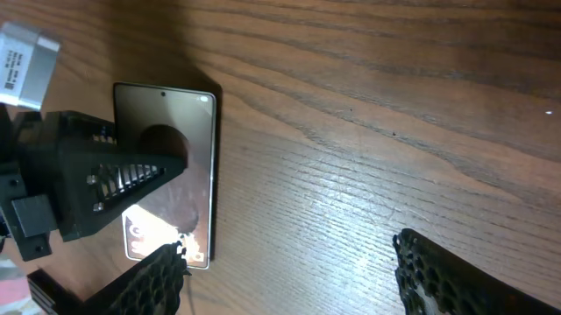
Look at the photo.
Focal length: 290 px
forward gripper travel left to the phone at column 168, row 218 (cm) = 13.1
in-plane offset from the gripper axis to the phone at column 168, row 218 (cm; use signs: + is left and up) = 9.7, -8.2
